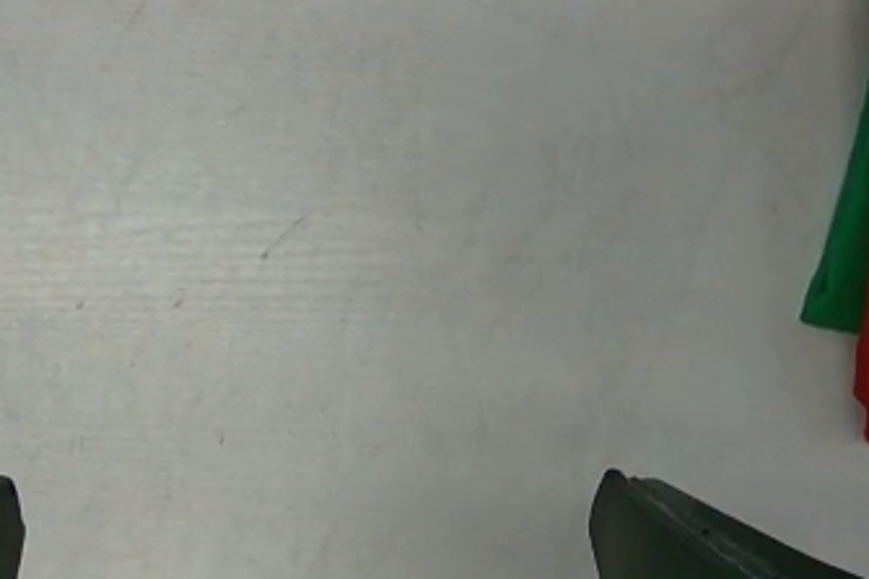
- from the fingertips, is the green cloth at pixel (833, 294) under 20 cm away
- no
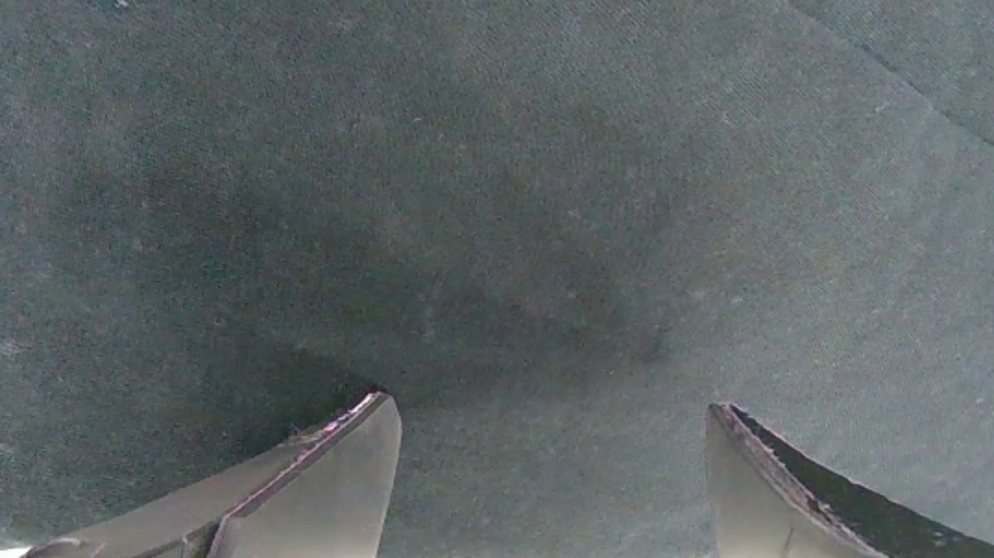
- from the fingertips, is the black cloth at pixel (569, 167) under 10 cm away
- yes
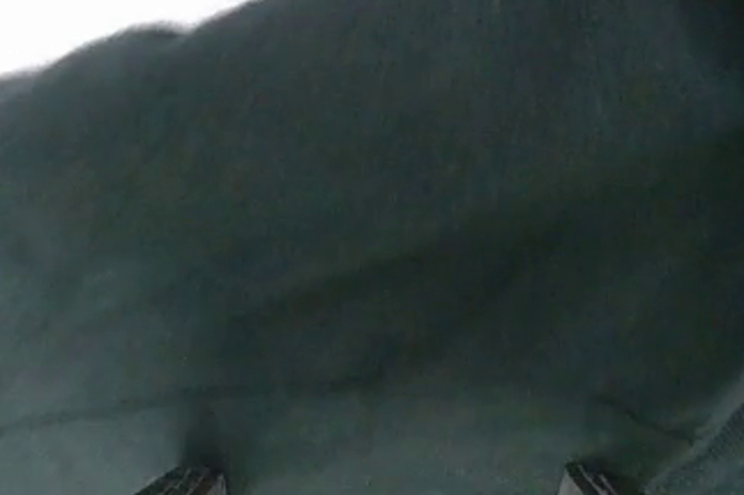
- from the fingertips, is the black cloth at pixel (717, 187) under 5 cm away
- no
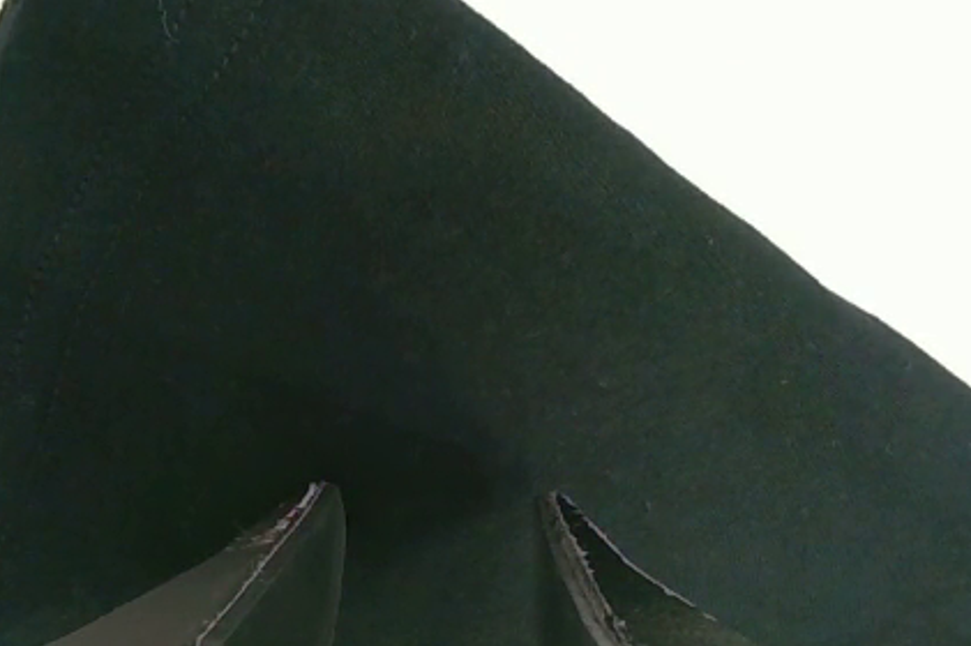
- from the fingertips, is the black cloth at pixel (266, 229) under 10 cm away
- yes
